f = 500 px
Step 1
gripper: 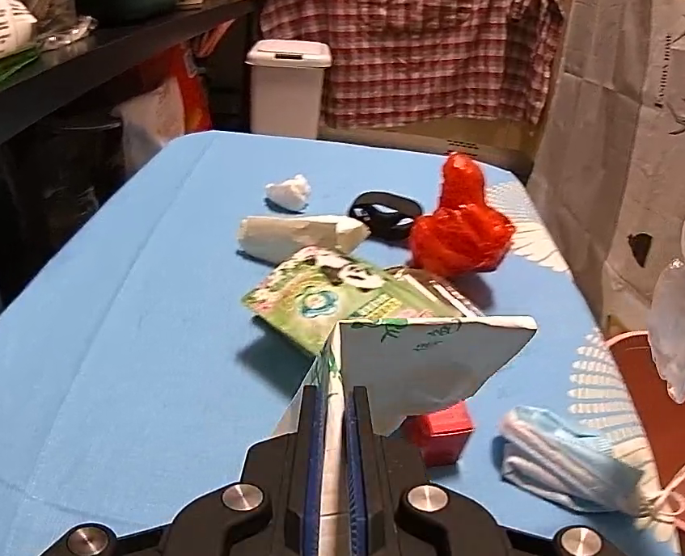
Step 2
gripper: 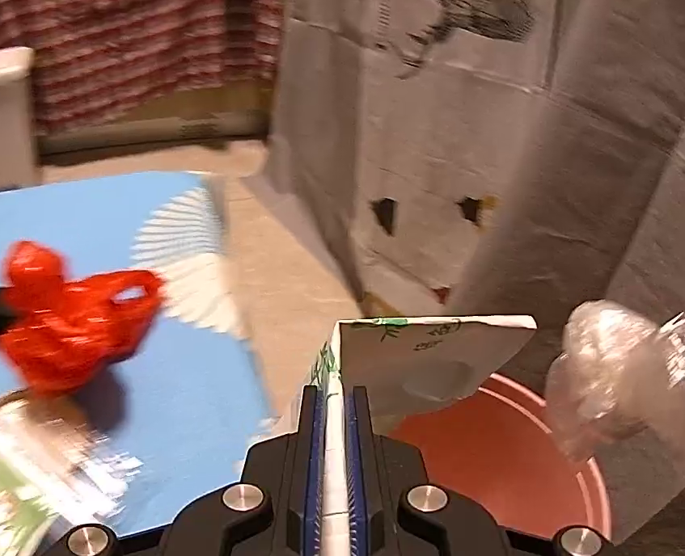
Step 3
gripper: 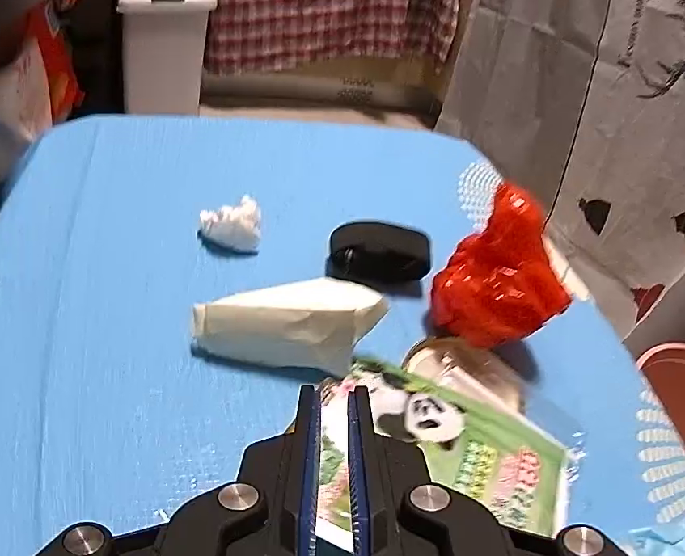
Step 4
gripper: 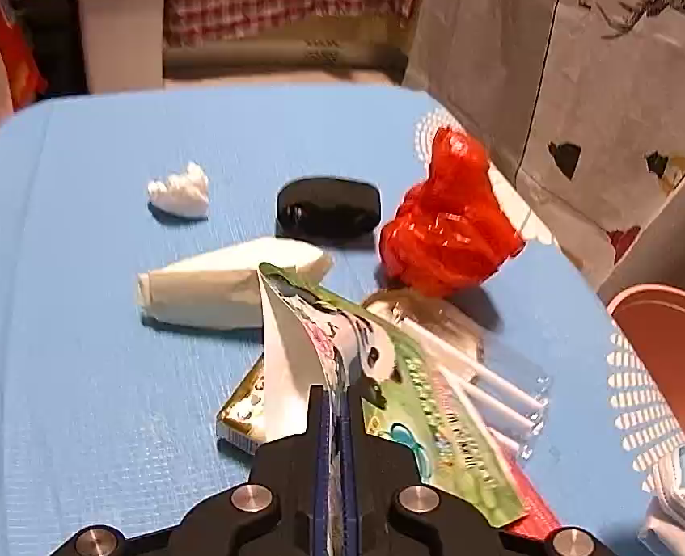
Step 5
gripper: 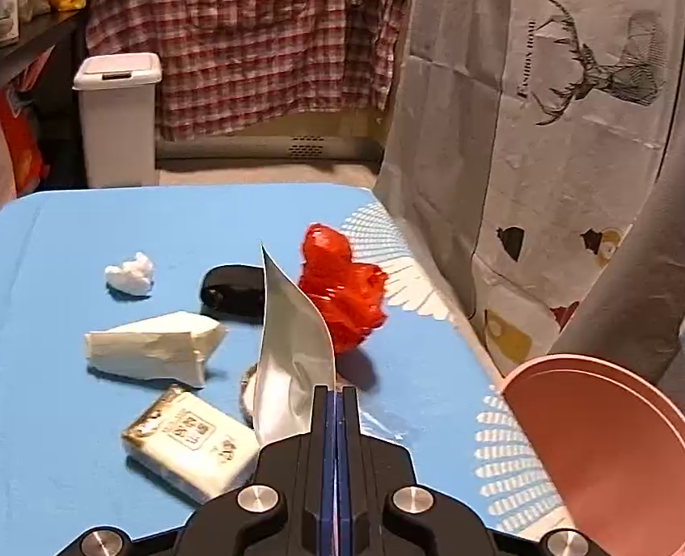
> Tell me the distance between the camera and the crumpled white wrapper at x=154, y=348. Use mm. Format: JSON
{"estimate_mm": 316}
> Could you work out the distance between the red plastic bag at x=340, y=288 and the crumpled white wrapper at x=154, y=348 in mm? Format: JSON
{"estimate_mm": 133}
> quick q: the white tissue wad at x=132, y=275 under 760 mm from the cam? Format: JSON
{"estimate": true}
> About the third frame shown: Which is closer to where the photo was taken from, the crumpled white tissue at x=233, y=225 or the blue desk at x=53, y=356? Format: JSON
{"estimate": "blue desk"}
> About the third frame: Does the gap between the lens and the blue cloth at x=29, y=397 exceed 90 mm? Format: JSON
{"estimate": true}
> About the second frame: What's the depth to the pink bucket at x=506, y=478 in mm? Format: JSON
{"estimate_mm": 417}
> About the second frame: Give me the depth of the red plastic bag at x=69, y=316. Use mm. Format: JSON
{"estimate_mm": 251}
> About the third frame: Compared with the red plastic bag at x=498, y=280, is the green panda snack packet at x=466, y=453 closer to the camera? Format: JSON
{"estimate": true}
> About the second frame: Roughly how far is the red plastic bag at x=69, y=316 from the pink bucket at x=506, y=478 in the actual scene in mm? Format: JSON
{"estimate_mm": 385}
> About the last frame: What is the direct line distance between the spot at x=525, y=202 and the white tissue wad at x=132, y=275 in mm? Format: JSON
{"estimate_mm": 583}
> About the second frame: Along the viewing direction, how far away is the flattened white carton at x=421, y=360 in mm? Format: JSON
{"estimate_mm": 161}
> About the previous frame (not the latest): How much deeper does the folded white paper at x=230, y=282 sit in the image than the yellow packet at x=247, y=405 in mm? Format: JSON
{"estimate_mm": 36}
